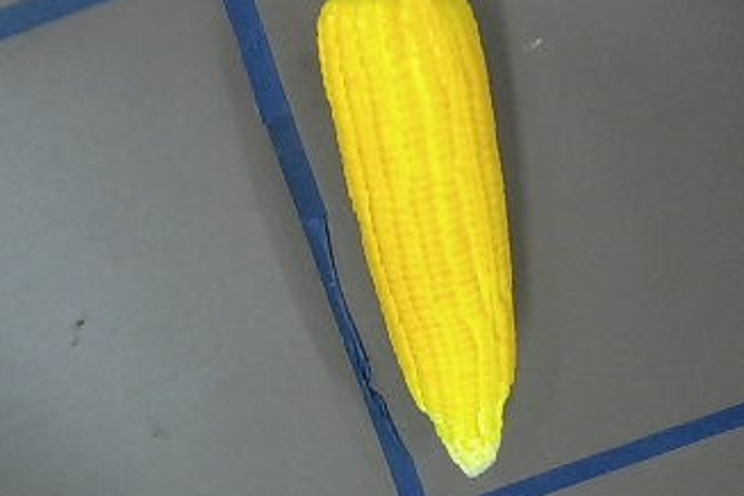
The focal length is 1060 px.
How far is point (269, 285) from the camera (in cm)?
38.5
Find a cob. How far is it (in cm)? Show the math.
Location: (403, 64)
Edge pixels: (360, 228), (503, 200)
Span in the image = sqrt((503 - 360)^2 + (228 - 200)^2) = 146 px
Actual span: about 4.7 cm
Depth = focal length * actual span / span in the image = 1060 * 4.7 / 146 = 34.1 cm
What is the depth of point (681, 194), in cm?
38.7
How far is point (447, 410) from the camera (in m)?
0.368
